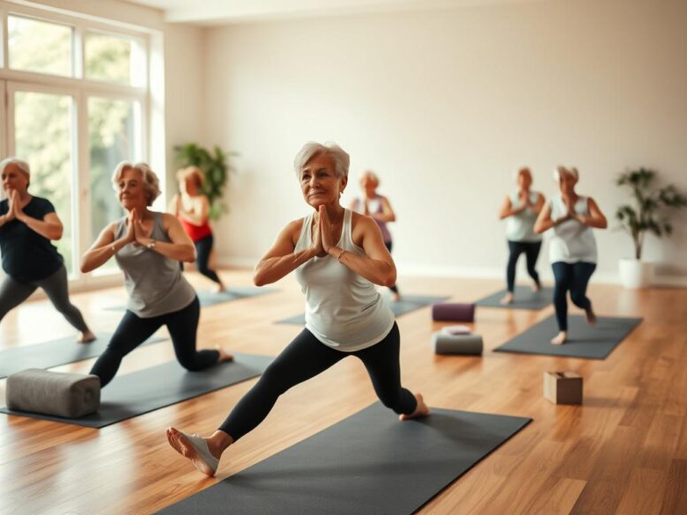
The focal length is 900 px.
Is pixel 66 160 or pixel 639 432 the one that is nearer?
pixel 639 432

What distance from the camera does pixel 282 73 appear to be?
1007 centimetres

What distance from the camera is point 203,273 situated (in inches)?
303

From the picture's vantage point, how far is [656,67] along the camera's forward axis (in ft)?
28.3

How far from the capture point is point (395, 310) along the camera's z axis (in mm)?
6952

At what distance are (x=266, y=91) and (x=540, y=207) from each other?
403 centimetres

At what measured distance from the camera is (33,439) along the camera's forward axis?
3.45 meters

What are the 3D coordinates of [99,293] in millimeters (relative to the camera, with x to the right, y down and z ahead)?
(-2201, 326, 8090)

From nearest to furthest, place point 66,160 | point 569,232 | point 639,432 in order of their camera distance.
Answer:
point 639,432, point 569,232, point 66,160

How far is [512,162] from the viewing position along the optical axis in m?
9.21

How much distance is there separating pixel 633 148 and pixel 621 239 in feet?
2.89

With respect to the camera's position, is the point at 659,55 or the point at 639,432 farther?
the point at 659,55

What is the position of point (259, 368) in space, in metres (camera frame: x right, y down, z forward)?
(-0.45, 0.59, 4.80)

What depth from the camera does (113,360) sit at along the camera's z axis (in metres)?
4.05

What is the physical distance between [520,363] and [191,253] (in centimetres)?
203

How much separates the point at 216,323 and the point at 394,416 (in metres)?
2.77

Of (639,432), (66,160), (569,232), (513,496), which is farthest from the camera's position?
(66,160)

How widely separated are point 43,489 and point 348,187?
7173mm

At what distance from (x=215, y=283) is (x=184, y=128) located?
2.40 m

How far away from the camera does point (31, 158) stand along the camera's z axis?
7.78 metres

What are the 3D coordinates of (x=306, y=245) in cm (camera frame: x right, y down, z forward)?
(-13, -4, 310)

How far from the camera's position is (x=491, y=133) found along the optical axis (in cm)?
925

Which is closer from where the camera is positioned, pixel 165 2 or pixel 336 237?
pixel 336 237
